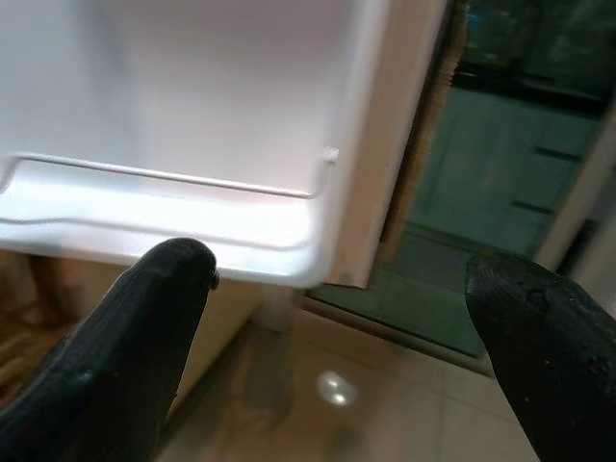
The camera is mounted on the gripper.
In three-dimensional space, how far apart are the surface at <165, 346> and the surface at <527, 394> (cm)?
As the crow flies, the surface at <165, 346> to the surface at <527, 394> is 7.0 cm.
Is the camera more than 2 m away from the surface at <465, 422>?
No
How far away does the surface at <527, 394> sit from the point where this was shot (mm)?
Measured from the camera, the surface at <527, 394> is 76 mm away.
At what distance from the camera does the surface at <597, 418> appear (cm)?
The surface at <597, 418> is at a depth of 6.0 cm.
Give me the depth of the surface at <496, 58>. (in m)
In this image, the depth of the surface at <496, 58> is roughly 0.987 m.
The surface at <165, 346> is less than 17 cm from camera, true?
Yes
